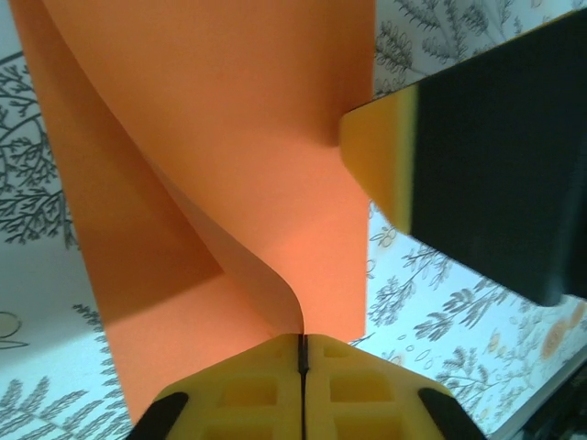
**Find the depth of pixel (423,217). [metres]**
0.083

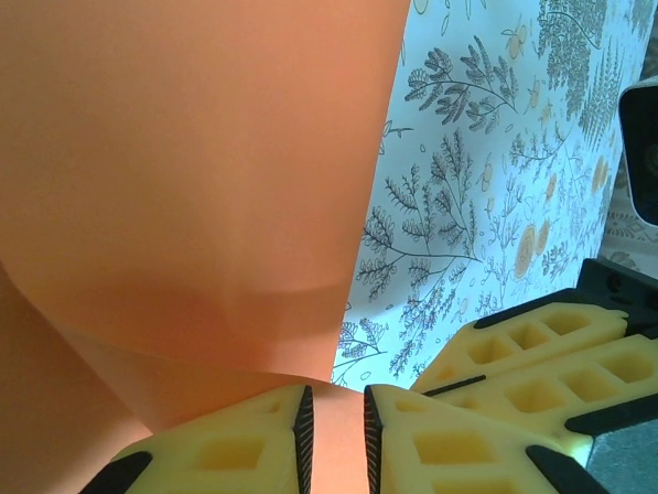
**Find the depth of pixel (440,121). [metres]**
0.163

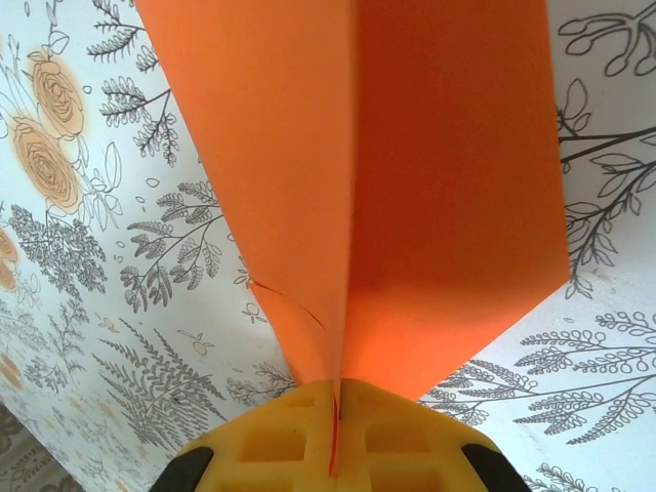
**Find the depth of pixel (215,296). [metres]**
0.157

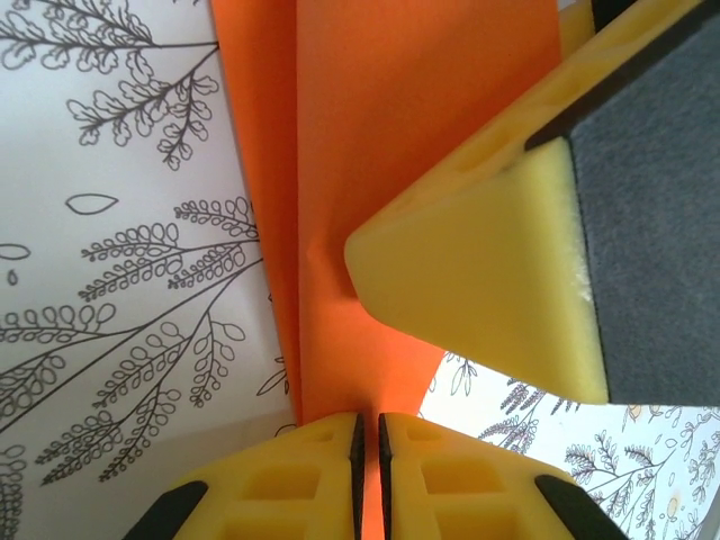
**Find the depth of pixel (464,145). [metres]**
0.069

